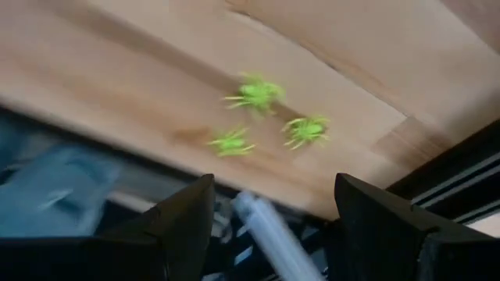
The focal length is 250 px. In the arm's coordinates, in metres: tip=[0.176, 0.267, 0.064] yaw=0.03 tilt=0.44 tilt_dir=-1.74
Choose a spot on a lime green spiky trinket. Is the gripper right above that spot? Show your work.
Lime green spiky trinket: pixel (259, 92)
Going straight down, the gripper lands at: (282, 93)
Error right in the image ≈ -0.014 m
Error up in the image ≈ 0.001 m
Image right, in the arm's axes = (cos(yaw), sin(yaw)) = (cos(0.03), sin(0.03)) = (1.000, 0.030)
Image up, in the arm's axes = (-sin(yaw), cos(yaw)) = (-0.030, 1.000)
Move = error right × image right + error up × image up = -0.014 × (1.000, 0.030) + 0.001 × (-0.030, 1.000) = (-0.014, 0.001) m
Target = tip + move = (0.176, 0.267) + (-0.014, 0.001) = (0.162, 0.268) m
Length of the move = √((-0.014)² + 0.001²) = 0.014 m
Lined up (within 0.02 m)? 0.014 < 0.02, so yes
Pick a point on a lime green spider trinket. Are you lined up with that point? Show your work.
Lime green spider trinket: pixel (305, 129)
Going straight down, the gripper lands at: (282, 93)
Error right in the image ≈ 0.017 m
Error up in the image ≈ -0.028 m
Image right, in the arm's axes = (cos(yaw), sin(yaw)) = (cos(0.03), sin(0.03)) = (1.000, 0.030)
Image up, in the arm's axes = (-sin(yaw), cos(yaw)) = (-0.030, 1.000)
Move = error right × image right + error up × image up = 0.017 × (1.000, 0.030) + (-0.028) × (-0.030, 1.000) = (0.018, -0.027) m
Target = tip + move = (0.176, 0.267) + (0.018, -0.027) = (0.194, 0.240) m
Length of the move = √(0.018² + (-0.027)²) = 0.032 m
Lined up (within 0.02 m)? 0.032 ≥ 0.02, so no
